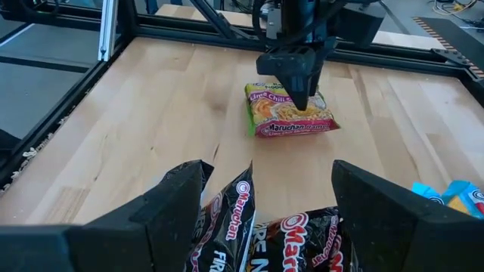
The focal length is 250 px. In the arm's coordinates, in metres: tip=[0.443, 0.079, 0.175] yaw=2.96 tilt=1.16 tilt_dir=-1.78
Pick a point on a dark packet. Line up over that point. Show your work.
Dark packet: pixel (291, 244)
Going straight down, the gripper lands at: (248, 247)
Error right in the image ≈ 0.030 m
Error up in the image ≈ 0.004 m
Image right, in the arm's axes = (cos(yaw), sin(yaw)) = (cos(2.96), sin(2.96)) = (-0.984, 0.181)
Image up, in the arm's axes = (-sin(yaw), cos(yaw)) = (-0.181, -0.984)
Move = error right × image right + error up × image up = 0.030 × (-0.984, 0.181) + 0.004 × (-0.181, -0.984) = (-0.030, 0.001) m
Target = tip + move = (0.443, 0.079) + (-0.030, 0.001) = (0.413, 0.080) m
Length of the move = √((-0.030)² + 0.001²) = 0.030 m
Lined up to begin with (within 0.02 m)? 0.030 ≥ 0.02, so no
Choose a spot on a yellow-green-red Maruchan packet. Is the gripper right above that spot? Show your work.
Yellow-green-red Maruchan packet: pixel (276, 119)
Going straight down, the gripper lands at: (248, 247)
Error right in the image ≈ 0.048 m
Error up in the image ≈ 0.201 m
Image right, in the arm's axes = (cos(yaw), sin(yaw)) = (cos(2.96), sin(2.96)) = (-0.984, 0.181)
Image up, in the arm's axes = (-sin(yaw), cos(yaw)) = (-0.181, -0.984)
Move = error right × image right + error up × image up = 0.048 × (-0.984, 0.181) + 0.201 × (-0.181, -0.984) = (-0.084, -0.189) m
Target = tip + move = (0.443, 0.079) + (-0.084, -0.189) = (0.359, -0.110) m
Length of the move = √((-0.084)² + (-0.189)²) = 0.207 m
Lined up (within 0.02 m)? 0.207 ≥ 0.02, so no
